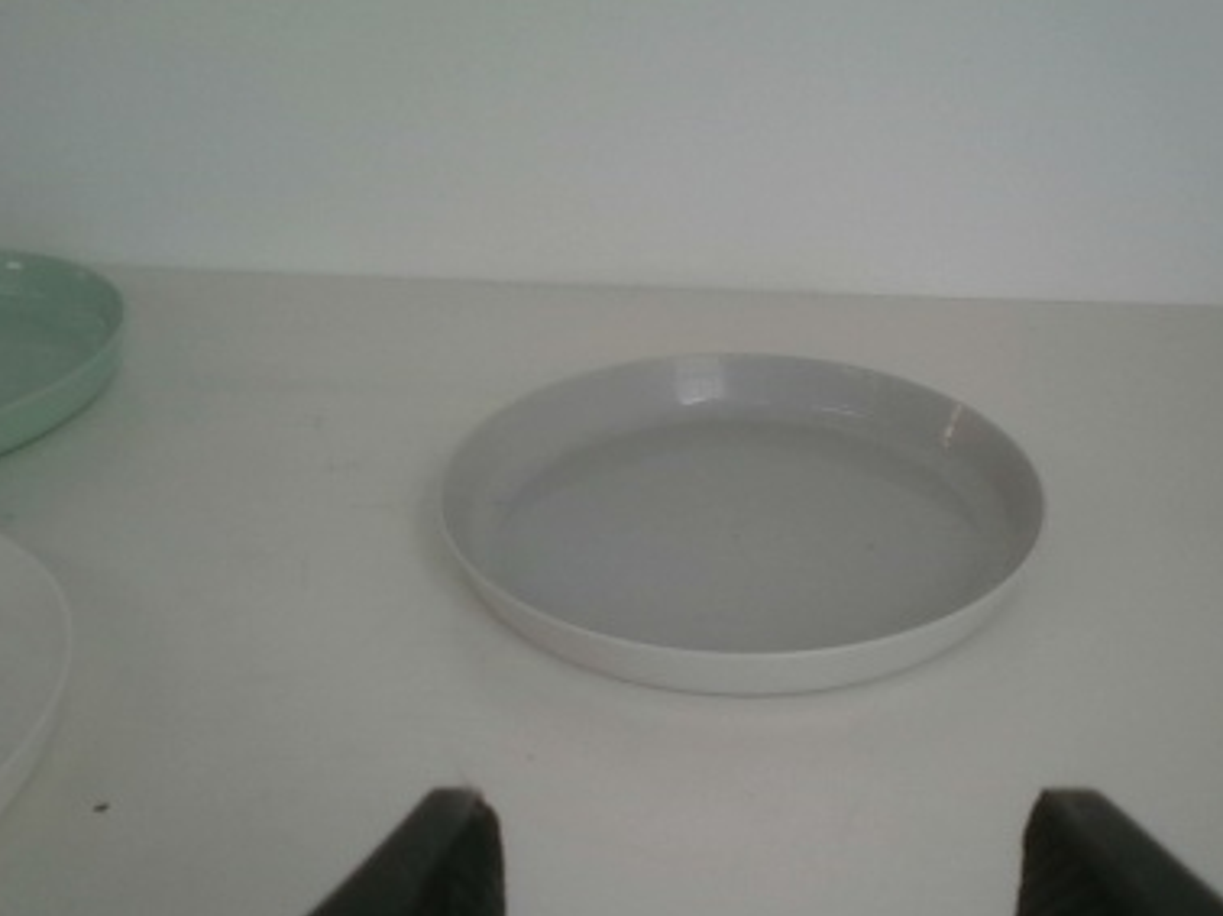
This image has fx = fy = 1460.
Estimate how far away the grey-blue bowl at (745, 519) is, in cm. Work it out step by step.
True size ≈ 18.1 cm
Edge pixels: (444, 524), (1043, 524)
Size in the image = 1043 − 444 = 599 px
Distance from the camera = focal length × true size ÷ size in the image = 1460 × 18.1 ÷ 599 = 44.1 cm
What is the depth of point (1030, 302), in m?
0.636
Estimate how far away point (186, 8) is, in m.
0.610
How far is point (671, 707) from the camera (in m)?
0.386
